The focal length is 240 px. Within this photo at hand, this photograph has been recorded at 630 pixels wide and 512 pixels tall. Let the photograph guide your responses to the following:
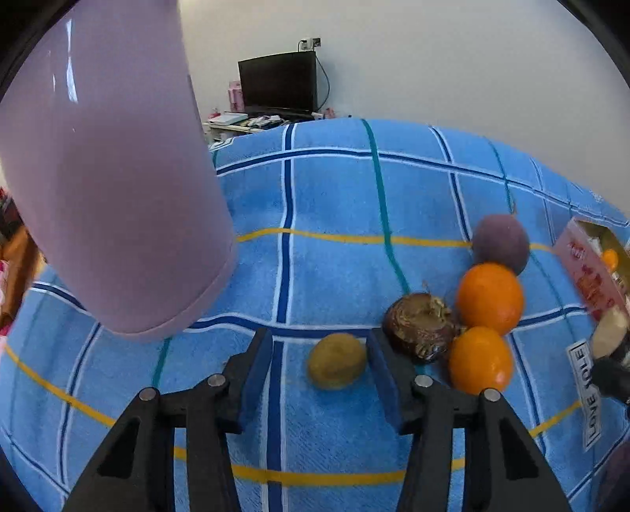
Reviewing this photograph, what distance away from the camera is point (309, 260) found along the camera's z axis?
6.36 inches

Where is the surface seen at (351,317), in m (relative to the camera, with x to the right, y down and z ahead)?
(0.019, 0.026, 0.134)

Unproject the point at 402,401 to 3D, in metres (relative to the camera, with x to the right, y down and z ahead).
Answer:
(0.028, 0.043, 0.069)

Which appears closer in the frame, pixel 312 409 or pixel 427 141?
pixel 312 409

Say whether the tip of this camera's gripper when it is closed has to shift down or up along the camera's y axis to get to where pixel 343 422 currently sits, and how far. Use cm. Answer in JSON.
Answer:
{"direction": "down", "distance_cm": 3.4}

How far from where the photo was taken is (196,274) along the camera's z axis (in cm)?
12.9

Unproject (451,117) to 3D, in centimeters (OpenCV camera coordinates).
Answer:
(70.3, -80.8, 93.4)

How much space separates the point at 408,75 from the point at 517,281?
138.5 cm

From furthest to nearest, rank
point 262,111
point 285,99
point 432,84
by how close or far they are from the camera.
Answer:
point 262,111
point 285,99
point 432,84

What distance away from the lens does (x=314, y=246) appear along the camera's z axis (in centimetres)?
17.0

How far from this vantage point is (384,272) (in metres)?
0.158

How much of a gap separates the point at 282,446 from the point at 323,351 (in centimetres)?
4.9

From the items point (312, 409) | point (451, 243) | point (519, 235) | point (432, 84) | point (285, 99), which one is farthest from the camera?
point (285, 99)

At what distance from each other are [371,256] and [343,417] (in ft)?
0.356

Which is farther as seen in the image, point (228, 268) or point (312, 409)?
point (228, 268)

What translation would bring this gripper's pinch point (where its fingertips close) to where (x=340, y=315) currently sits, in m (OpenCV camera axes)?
(0.013, -0.010, 0.005)

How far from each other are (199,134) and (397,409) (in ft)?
0.537

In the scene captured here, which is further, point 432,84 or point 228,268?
point 432,84

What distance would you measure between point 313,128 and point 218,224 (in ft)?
0.441

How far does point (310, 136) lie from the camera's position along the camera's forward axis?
0.198 meters

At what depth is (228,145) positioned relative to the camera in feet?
0.695

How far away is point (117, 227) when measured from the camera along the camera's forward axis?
7.9 centimetres

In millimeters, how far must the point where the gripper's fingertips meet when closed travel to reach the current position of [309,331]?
5

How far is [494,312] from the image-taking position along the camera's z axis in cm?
10.4

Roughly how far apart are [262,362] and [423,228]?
0.517ft

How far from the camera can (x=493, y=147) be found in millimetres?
200

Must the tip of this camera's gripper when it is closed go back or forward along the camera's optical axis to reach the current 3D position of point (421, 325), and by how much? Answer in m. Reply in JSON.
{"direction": "back", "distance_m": 0.022}
